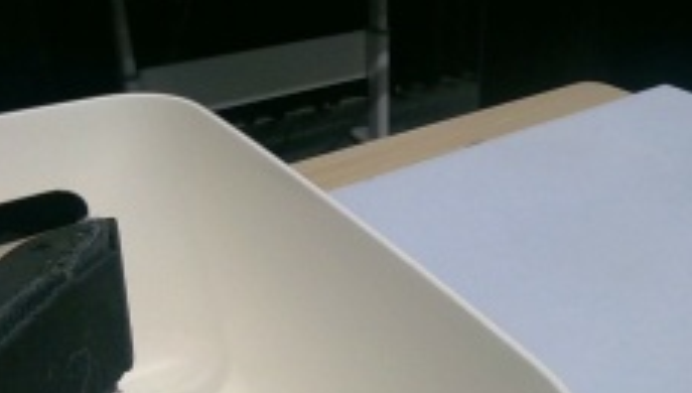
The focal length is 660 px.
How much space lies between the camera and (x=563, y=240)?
0.454 m

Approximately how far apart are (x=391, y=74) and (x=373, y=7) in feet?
1.976

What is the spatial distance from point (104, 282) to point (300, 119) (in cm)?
231.1

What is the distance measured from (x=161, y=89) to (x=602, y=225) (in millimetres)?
1525

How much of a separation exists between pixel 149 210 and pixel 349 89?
2.172m

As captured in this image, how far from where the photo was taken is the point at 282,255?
24.4 cm

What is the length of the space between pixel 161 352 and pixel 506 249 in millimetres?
232

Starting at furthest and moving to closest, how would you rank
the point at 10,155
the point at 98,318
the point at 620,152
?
1. the point at 620,152
2. the point at 10,155
3. the point at 98,318

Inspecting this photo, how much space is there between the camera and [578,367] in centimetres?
34.7

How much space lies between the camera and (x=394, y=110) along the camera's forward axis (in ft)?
8.061

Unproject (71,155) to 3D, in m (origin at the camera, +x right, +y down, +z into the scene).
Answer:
(-0.119, -0.018, 0.293)

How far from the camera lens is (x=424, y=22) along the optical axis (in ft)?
8.189

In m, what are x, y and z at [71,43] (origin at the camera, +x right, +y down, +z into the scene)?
(-0.657, -0.367, 1.621)

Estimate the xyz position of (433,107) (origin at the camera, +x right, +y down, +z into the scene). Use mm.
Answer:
(337, -340, 2490)

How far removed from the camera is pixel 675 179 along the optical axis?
523mm

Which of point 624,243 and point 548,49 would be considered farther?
point 548,49

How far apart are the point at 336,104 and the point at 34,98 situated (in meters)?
1.135

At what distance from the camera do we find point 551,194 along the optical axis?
1.675ft

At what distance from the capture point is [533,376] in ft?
0.459

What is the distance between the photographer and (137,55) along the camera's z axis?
1.789 metres

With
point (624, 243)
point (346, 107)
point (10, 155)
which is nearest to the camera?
point (10, 155)

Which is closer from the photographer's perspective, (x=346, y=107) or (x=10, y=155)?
(x=10, y=155)

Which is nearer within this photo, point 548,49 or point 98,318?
point 98,318
